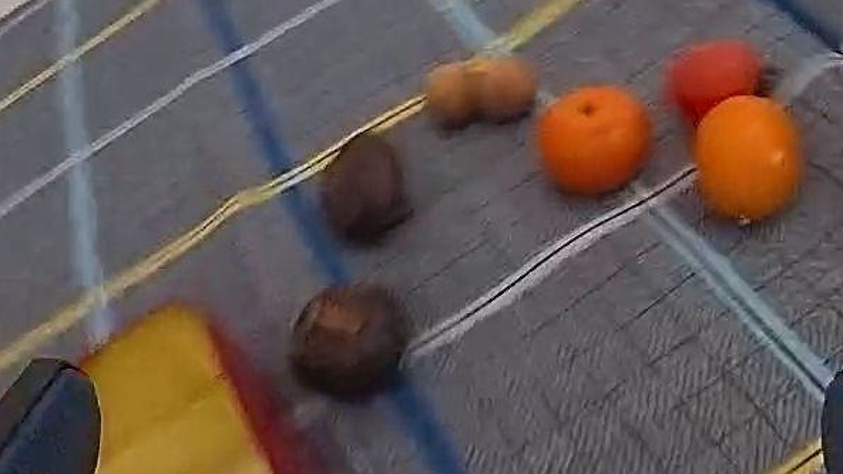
Operator: From the viewpoint of someone looking out from the camera, is the red fruit at (707, 76) on their right or left?
Robot: right
Operator: Suppose someone exchanges the positions of the red fruit at (707, 76) and the dark brown round fruit at (351, 339); where would the red fruit at (707, 76) sit relative to the dark brown round fruit at (351, 339) in the photo, right or left?
Robot: left
